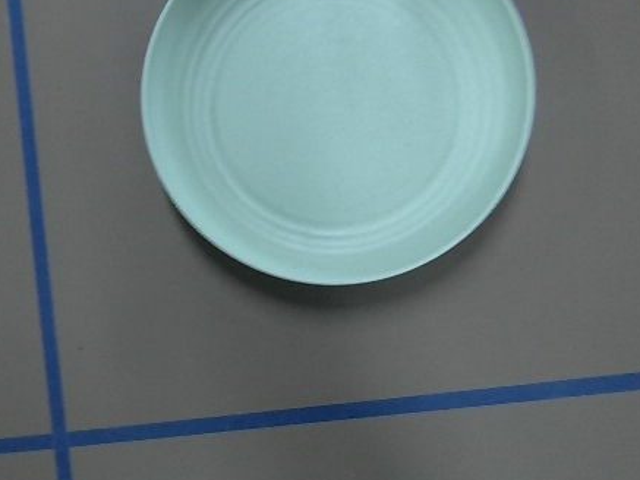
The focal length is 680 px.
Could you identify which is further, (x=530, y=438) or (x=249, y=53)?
(x=249, y=53)

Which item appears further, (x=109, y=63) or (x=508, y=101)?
(x=109, y=63)

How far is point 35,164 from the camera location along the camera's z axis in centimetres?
44.3

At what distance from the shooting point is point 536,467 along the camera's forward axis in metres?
0.406

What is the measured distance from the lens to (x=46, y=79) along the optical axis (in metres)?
0.448

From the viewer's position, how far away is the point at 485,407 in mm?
411

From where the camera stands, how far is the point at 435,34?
0.425 m

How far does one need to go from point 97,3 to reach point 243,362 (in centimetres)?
25.8

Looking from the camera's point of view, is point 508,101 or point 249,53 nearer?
point 508,101

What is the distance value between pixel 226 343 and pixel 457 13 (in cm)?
24.7

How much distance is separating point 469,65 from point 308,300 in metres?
0.173

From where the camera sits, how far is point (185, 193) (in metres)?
0.407

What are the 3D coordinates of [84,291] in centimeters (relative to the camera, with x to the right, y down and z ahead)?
(-15.5, 3.4, 43.4)

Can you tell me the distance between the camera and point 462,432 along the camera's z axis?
0.410 metres

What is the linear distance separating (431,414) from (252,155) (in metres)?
0.194

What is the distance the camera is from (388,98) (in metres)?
0.426

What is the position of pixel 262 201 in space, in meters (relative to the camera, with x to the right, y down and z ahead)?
(-0.036, -0.024, 0.422)

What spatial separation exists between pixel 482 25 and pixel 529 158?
3.31 inches

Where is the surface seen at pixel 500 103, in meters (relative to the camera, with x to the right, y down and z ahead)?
(0.104, -0.079, 0.404)

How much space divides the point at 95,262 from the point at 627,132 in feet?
1.114

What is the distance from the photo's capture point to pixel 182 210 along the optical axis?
0.400m
